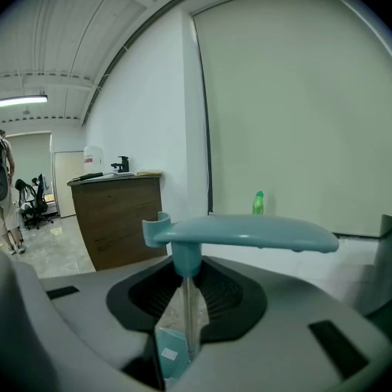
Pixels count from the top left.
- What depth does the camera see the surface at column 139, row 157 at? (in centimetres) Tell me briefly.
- It's about 81.9 centimeters away.
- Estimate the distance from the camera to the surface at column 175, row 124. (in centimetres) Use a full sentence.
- The camera is 57.9 centimeters from the surface at column 175, row 124.
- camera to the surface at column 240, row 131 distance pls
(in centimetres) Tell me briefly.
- Approximately 59.8 centimeters.
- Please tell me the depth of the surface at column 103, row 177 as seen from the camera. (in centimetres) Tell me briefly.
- Looks like 45.3 centimeters.
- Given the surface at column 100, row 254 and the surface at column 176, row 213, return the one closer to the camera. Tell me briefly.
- Going with the surface at column 100, row 254.
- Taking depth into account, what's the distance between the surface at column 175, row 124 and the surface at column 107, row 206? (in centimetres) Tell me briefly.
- My estimate is 56.1 centimeters.
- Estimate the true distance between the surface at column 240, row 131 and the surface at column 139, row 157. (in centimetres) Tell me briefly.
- Close to 74.1 centimeters.
